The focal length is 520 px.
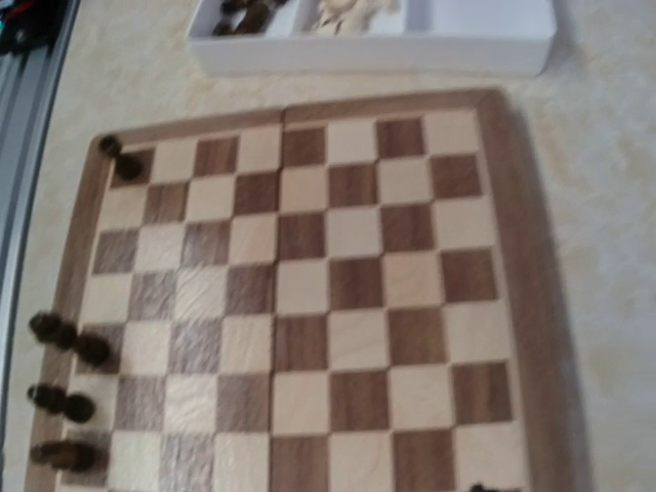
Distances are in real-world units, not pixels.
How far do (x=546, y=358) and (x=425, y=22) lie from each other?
271 millimetres

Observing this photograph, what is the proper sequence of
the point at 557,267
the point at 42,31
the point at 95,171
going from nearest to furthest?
the point at 557,267 → the point at 95,171 → the point at 42,31

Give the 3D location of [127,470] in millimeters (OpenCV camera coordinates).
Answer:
(-102, 117, 250)

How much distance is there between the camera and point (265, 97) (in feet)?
1.237

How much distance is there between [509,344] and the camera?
0.817ft

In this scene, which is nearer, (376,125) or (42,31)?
(376,125)

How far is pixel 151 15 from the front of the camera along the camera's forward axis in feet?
1.475

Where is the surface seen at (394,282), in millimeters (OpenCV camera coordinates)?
(37, 19, 273)

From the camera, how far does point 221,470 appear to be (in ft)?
0.798

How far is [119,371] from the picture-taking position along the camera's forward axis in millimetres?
275

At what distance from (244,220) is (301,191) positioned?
3.8 centimetres

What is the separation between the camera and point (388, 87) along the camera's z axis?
0.363 meters

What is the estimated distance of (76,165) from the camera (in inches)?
15.01

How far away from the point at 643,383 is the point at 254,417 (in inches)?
8.15

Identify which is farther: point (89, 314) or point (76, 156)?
point (76, 156)

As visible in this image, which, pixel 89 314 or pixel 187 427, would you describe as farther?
pixel 89 314

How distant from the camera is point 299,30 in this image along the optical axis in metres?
0.387

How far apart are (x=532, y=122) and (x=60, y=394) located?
0.328 meters

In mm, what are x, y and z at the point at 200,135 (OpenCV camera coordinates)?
(-81, -73, 338)

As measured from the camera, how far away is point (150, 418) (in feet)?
0.855

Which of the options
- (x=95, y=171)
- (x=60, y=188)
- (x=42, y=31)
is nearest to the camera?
(x=95, y=171)

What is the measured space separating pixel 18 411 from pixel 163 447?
0.123 metres

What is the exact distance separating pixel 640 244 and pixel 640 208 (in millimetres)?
25
